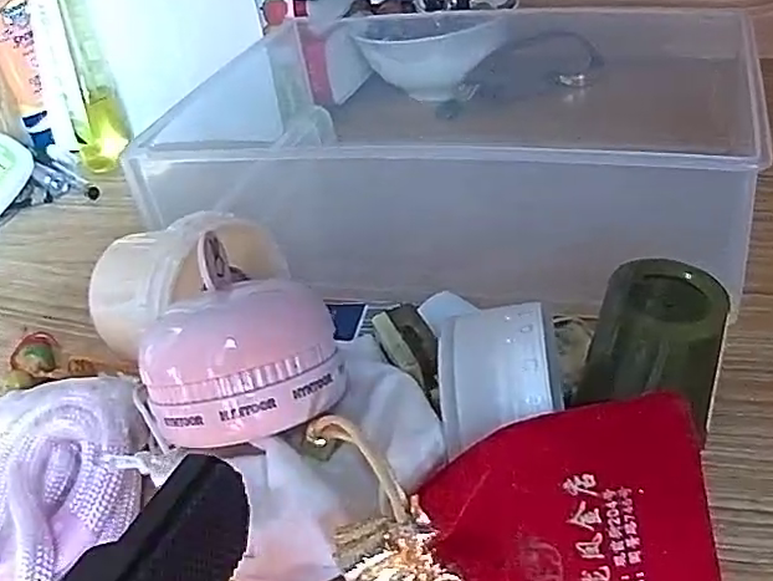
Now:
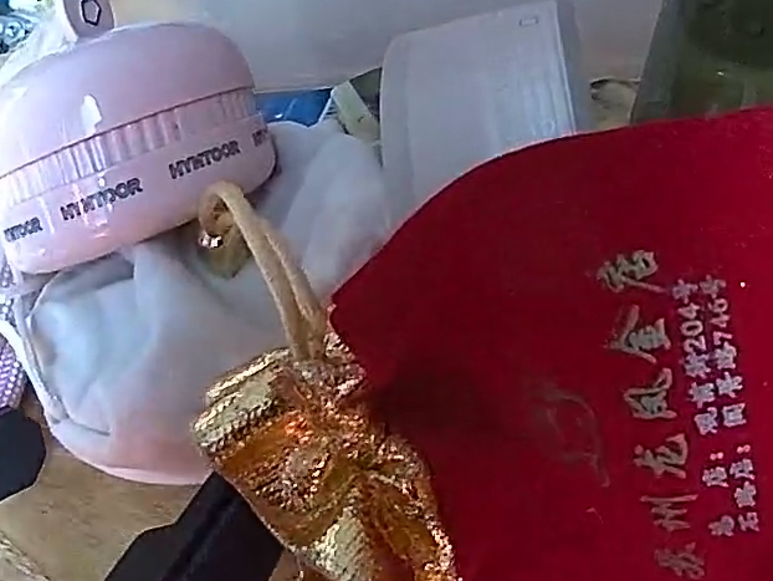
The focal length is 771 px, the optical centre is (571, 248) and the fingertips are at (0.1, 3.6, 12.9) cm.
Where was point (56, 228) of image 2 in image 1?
[212, 424]
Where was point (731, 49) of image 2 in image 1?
[654, 312]
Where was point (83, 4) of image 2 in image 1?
[211, 259]
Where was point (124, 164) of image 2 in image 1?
[265, 389]
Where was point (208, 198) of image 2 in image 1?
[318, 414]
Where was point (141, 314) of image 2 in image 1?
[276, 485]
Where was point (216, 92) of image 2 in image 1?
[319, 343]
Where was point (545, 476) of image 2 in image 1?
out of view
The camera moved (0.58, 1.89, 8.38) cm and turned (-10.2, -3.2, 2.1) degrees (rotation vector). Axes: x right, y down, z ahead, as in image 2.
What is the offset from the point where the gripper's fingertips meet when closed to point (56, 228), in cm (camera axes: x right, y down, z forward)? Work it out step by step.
Same point in image 1: (212, 424)
Lens distortion: too large to triangulate
Depth by eye ≈ 11.1 cm
Right of the camera ≈ -8.9 cm
Down from the camera ≈ -0.4 cm
From the fingertips = (right, down, depth) − fingertips = (-8.9, -0.4, 11.1) − (0.1, 3.6, 12.9) = (-9.0, -4.0, -1.8) cm
Between the fingers? no
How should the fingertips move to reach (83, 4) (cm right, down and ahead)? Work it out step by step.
Same point in image 1: (211, 259)
Lens distortion: too large to triangulate
Depth by eye ≈ 12.9 cm
Right of the camera ≈ -10.0 cm
Down from the camera ≈ -5.0 cm
From the fingertips = (right, down, depth) − fingertips = (-10.0, -5.0, 12.9) − (0.1, 3.6, 12.9) = (-10.1, -8.6, 0.0) cm
Between the fingers? no
